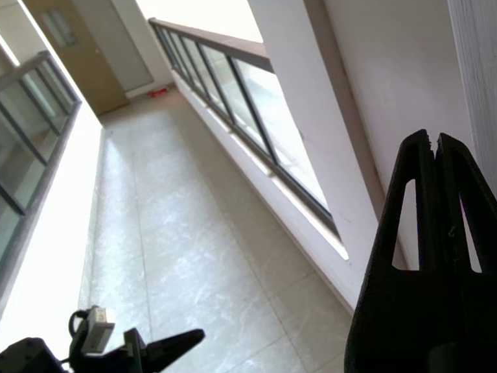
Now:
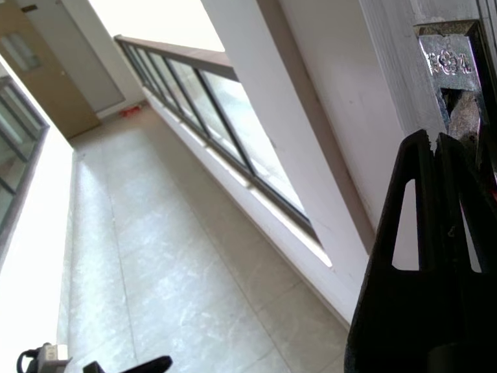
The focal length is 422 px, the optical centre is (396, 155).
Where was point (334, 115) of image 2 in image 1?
[368, 113]
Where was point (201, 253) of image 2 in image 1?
[219, 236]
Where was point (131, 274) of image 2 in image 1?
[151, 251]
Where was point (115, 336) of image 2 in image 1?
[133, 310]
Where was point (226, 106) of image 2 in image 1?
[253, 94]
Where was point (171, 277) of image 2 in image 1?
[188, 258]
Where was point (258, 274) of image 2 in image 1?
[273, 261]
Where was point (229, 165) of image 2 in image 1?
[252, 152]
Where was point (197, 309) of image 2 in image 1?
[212, 290]
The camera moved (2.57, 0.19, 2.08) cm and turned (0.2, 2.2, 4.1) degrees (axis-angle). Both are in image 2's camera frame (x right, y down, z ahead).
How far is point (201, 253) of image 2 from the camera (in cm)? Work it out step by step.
Same point in image 1: (219, 236)
Lens distortion: small
Corrected for the turn = (219, 236) rotated by (-0.2, -2.2, -4.1) degrees = (206, 252)
Disparity in x = 206 − 201 = 5 px, too small to triangulate
Estimated depth ≈ 285.2 cm
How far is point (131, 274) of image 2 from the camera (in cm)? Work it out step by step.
Same point in image 1: (151, 251)
Lens distortion: small
Corrected for the turn = (151, 251) rotated by (-0.2, -2.2, -4.1) degrees = (136, 273)
Disparity in x = 136 − 131 = 5 px, too small to triangulate
Estimated depth ≈ 294.3 cm
